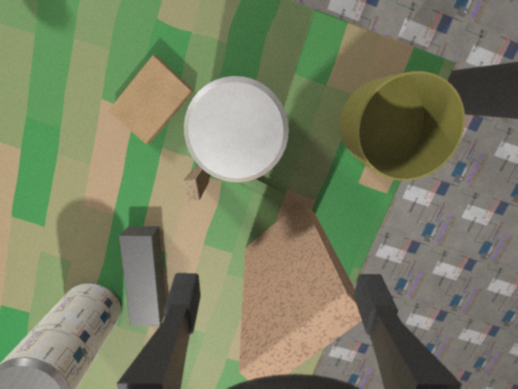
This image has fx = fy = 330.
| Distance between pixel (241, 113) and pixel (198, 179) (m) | 0.093 |
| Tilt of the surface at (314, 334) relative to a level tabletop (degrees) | 0 |
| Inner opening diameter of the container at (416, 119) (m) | 0.086 |
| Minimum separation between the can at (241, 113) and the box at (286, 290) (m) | 0.069 |
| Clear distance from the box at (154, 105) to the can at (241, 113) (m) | 0.017 |
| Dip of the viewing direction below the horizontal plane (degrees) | 74 |
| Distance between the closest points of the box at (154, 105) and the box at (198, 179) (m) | 0.049 |
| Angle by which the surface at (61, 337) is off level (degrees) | 90 |
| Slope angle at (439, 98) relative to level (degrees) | 89 |
